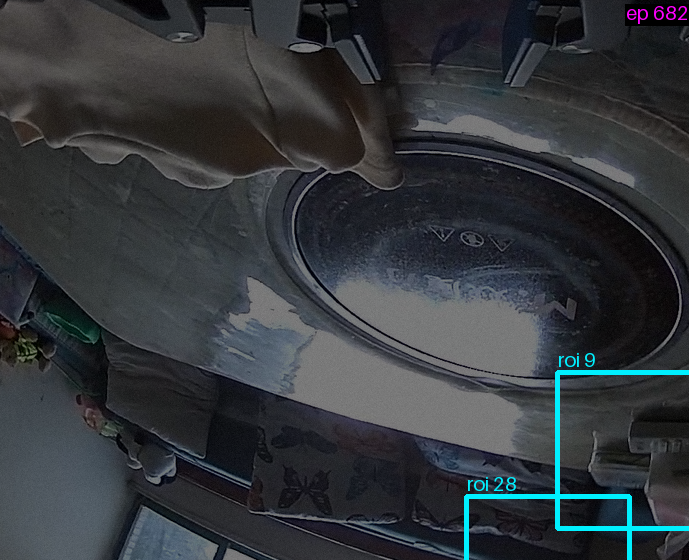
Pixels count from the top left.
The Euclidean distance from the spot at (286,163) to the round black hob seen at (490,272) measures 5.0 inches.
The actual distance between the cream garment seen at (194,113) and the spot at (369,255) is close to 5.3 inches.
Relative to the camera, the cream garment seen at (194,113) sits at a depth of 9.5 inches.
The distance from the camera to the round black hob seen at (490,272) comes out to 11.7 inches.
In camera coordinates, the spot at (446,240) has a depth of 11.3 inches.
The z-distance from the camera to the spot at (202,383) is 91.0 inches.
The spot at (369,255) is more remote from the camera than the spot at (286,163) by 3.5 inches.
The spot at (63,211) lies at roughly 18.9 inches from the camera.
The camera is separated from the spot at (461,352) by 15.7 inches.
